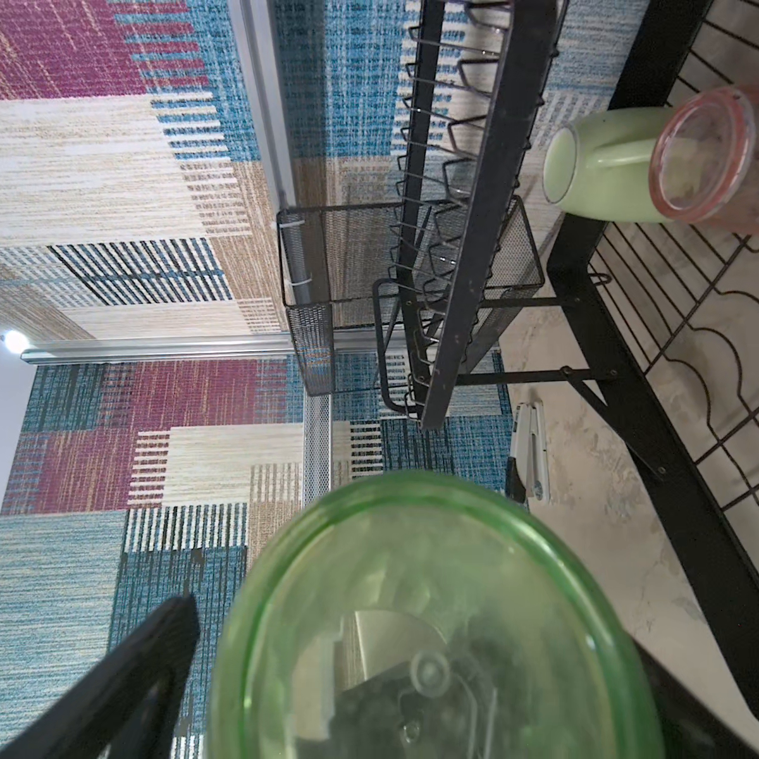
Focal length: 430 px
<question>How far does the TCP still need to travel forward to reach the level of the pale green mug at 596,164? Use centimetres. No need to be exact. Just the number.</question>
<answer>29</answer>
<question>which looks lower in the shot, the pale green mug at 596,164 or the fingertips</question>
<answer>the fingertips</answer>
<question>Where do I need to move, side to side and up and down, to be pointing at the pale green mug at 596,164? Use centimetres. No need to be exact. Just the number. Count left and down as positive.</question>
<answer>-16, -8</answer>
